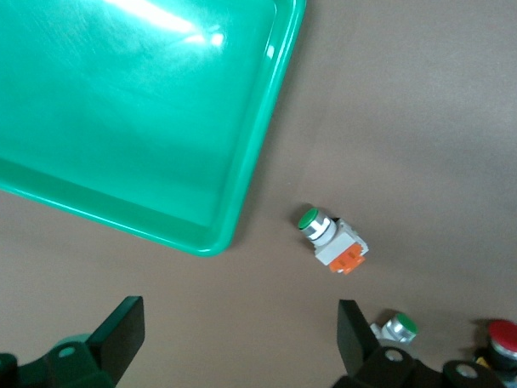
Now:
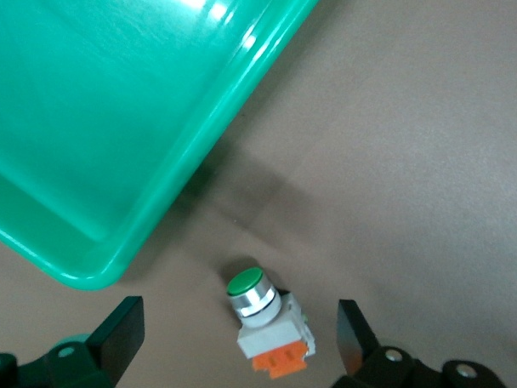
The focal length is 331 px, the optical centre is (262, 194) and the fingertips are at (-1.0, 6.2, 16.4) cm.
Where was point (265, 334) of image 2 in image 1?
[331, 245]
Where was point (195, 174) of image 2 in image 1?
[255, 164]
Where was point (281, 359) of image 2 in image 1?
[347, 259]
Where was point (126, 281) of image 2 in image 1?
[233, 244]
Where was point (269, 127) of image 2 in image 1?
[292, 116]
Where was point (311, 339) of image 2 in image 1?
[363, 243]
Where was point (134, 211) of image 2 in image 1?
[225, 200]
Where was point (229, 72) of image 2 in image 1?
[261, 80]
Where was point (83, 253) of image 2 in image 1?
[203, 235]
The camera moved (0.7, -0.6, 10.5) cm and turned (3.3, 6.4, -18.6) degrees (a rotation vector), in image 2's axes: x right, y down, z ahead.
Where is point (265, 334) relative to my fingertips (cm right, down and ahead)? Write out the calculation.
Match in image 1: (331, 245)
Lens distortion: small
Corrected for the turn = (331, 245) rotated by (-3.3, -6.4, 18.6) degrees = (272, 277)
Shift in y = 277 - 334 = -57 px
Pixels from centre = 277 - 194 = 83 px
Depth = (focal length × move down - pixels from centre × move ahead) / shift = (331 × (-0.6) - 83 × 10.5) / (-57) = (-198.6 - 871.5) / (-57) = -1070.1 / (-57) = 18.8 cm
Right of the camera = (x - centre x) × depth / focal length = (265 - 262) × 18.8 / 331 = 0.2 cm
Down from the camera = (y - centre y) × depth / focal length = (334 - 194) × 18.8 / 331 = 8.0 cm
Offset = (right, down, depth) - fingertips = (0.2, 8.0, 18.8) - (-1.0, 6.2, 16.4) = (1.2, 1.8, 2.4) cm
Between the fingers? no
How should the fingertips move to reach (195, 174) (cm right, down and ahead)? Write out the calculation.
Match in image 1: (255, 164)
Lens distortion: small
Corrected for the turn = (255, 164) rotated by (-3.3, -6.4, 18.6) degrees = (225, 176)
Shift in x = 225 - 195 = 30 px
Pixels from centre = 225 - 262 = -37 px
Depth = (focal length × move right - pixels from centre × move ahead) / shift = (331 × 0.7 - (-37) × 10.5) / 30 = (231.7 - (-388.5)) / 30 = 620.2 / 30 = 20.7 cm
Right of the camera = (x - centre x) × depth / focal length = (195 - 262) × 20.7 / 331 = -4.2 cm
Down from the camera = (y - centre y) × depth / focal length = (174 - 194) × 20.7 / 331 = -1.3 cm
Offset = (right, down, depth) - fingertips = (-4.2, -1.3, 20.7) - (-1.0, 6.2, 16.4) = (-3.2, -7.5, 4.3) cm
Between the fingers? no
